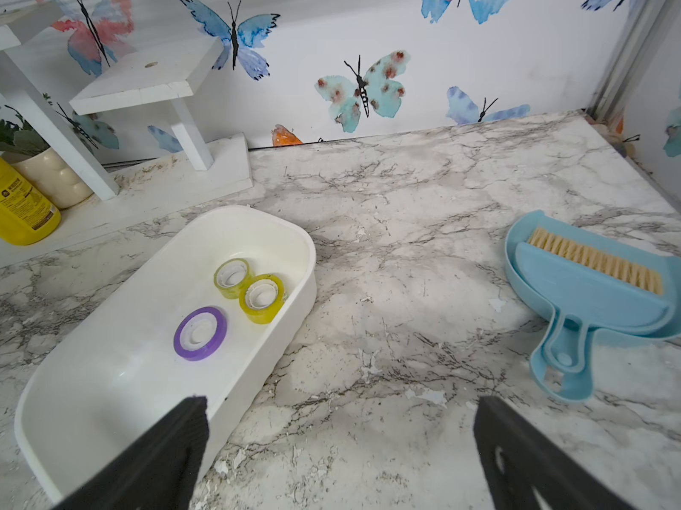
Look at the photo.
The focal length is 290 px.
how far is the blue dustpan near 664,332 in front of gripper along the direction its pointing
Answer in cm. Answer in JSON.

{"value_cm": 11.1}

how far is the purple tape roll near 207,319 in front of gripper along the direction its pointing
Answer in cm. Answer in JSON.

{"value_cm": 17.7}

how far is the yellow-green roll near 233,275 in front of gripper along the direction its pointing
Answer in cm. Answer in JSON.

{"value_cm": 21.3}

